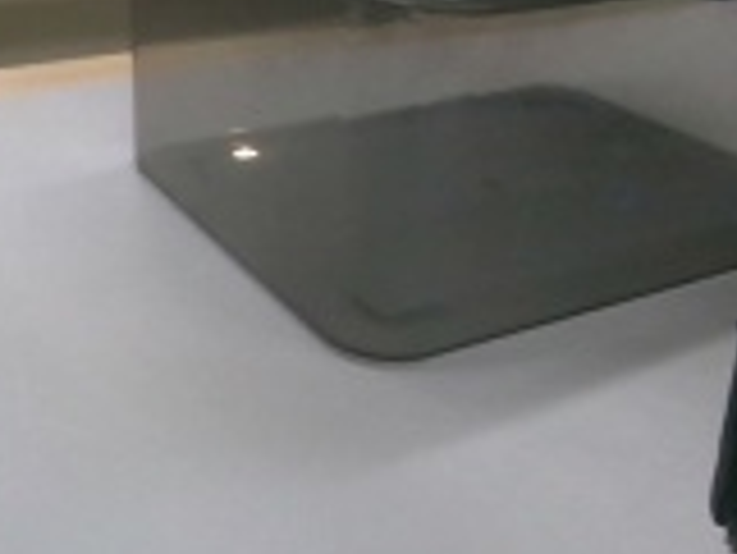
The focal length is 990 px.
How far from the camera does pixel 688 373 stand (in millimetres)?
281

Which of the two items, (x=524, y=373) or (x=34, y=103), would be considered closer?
(x=524, y=373)

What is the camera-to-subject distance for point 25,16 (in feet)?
4.936

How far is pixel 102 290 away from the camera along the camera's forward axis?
0.281 meters

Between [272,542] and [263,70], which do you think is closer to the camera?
[272,542]

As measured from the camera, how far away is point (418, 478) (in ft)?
0.749

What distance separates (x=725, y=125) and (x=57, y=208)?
20.3 cm

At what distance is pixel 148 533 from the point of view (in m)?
0.201

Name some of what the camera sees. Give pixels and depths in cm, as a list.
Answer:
- box (501, 121): 24.4 cm

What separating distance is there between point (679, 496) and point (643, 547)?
0.071 feet

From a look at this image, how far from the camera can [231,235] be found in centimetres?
30.4

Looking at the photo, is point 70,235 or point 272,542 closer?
point 272,542

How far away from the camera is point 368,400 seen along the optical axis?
25.2 centimetres

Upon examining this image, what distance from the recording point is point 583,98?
0.256 m

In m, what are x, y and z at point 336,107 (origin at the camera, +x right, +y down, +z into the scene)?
(-0.009, -0.041, 0.245)

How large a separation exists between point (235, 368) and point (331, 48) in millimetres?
84

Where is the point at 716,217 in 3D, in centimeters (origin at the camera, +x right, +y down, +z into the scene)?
(9.8, -1.7, 31.2)

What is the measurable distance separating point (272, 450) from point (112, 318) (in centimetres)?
6.9
